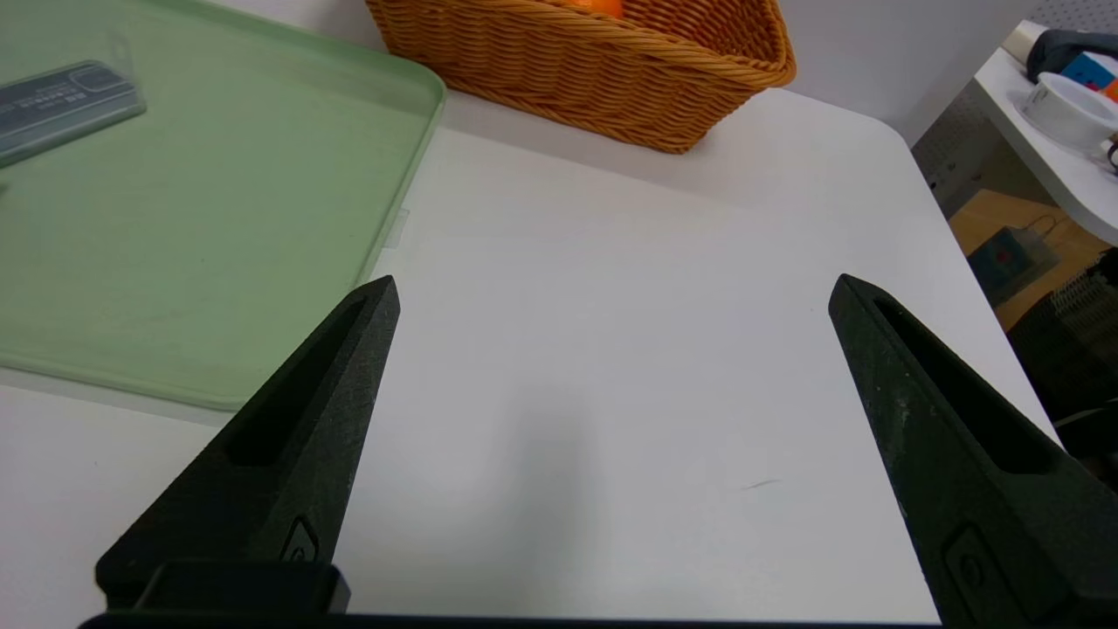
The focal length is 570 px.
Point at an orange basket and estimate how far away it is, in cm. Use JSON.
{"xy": [638, 77], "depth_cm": 35.3}
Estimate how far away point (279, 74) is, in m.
0.355
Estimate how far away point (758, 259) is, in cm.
36.4
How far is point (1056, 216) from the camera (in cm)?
138.3
